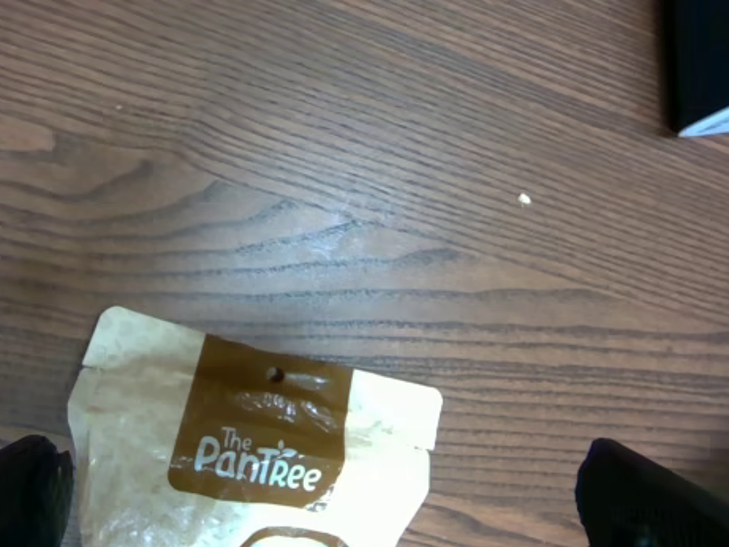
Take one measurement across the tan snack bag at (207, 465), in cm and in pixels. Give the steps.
Physical size ≈ 14.8 cm
Opposite edges: (72, 430), (411, 518)
Size in pixels = √((411 − 72)² + (518 − 430)²) = 350 px
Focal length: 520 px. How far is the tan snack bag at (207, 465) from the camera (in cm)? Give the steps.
Depth = focal length × physical size ÷ size in pixels = 520 × 14.8 ÷ 350 = 22.0 cm
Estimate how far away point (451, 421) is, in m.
0.26
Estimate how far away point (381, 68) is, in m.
0.24
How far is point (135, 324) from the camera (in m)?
0.22
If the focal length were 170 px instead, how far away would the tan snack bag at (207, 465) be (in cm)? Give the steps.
Depth = focal length × physical size ÷ size in pixels = 170 × 14.8 ÷ 350 = 7.2 cm
